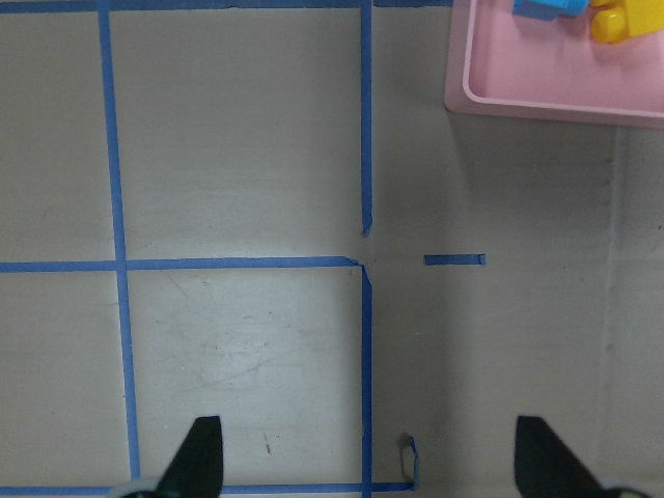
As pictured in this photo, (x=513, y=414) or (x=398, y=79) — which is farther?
(x=513, y=414)

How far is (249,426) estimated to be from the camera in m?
0.495

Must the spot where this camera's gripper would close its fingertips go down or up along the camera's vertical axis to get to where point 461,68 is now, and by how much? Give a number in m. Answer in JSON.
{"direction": "up", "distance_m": 0.196}

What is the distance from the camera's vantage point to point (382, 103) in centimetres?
45.3

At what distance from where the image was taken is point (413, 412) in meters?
0.493

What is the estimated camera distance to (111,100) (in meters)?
0.451

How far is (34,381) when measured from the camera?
486 mm

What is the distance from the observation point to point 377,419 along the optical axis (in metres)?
0.494

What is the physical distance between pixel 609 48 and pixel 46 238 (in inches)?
22.23

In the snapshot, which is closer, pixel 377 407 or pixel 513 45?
pixel 513 45

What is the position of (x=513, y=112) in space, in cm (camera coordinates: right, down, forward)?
(15.3, -11.9, 41.3)

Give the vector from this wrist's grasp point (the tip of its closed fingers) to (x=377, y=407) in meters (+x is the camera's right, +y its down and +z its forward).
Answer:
(0.031, 0.102, 0.332)

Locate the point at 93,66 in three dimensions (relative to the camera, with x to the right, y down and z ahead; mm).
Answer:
(-224, -172, 447)

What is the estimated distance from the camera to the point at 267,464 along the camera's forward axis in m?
0.500

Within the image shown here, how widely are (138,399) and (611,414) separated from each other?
19.09 inches

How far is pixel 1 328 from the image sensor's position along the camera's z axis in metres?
0.479

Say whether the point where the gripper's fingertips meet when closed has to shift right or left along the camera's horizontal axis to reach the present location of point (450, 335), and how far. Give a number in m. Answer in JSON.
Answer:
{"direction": "right", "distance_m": 0.104}

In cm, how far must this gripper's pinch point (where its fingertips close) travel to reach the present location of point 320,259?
31.7

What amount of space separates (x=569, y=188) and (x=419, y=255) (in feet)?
0.515

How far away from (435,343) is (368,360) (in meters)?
0.069

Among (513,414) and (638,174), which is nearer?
(638,174)

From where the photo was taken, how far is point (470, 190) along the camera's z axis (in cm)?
46.4

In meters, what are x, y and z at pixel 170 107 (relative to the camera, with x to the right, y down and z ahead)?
(-0.154, -0.135, 0.453)

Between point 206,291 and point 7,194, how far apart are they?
0.211 metres

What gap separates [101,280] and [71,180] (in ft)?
0.331
